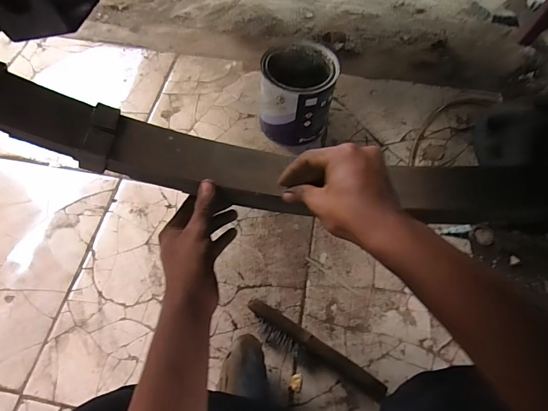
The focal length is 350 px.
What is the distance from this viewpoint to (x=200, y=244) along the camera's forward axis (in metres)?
0.350

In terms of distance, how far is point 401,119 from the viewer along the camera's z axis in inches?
31.15

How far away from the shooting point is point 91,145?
351 millimetres

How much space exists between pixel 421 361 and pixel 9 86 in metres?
0.648

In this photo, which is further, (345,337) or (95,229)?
(95,229)

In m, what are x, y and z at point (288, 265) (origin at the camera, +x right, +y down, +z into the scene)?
(0.025, 0.108, 0.635)

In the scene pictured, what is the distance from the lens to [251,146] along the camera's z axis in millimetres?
752

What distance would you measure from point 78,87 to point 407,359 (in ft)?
2.825

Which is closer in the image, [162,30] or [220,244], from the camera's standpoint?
[220,244]

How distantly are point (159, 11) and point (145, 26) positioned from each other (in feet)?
0.250

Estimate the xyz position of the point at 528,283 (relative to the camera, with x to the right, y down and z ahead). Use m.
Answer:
(0.459, 0.141, 0.654)

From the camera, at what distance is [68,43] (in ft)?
2.849

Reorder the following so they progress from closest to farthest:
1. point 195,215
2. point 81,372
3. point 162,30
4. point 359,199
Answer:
point 359,199
point 195,215
point 81,372
point 162,30

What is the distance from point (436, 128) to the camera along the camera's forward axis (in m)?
0.784

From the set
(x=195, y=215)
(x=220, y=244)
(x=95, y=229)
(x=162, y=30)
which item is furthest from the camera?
(x=162, y=30)

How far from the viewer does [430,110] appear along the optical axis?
799 mm

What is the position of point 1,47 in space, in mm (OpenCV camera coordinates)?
(-668, -386, 832)

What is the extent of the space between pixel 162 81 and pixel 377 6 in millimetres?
625

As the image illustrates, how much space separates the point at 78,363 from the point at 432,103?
862mm

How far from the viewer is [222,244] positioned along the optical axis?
440 mm

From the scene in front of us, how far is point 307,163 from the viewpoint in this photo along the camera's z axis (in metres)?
0.368

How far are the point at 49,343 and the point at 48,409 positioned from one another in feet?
0.307

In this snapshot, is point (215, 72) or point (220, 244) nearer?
point (220, 244)
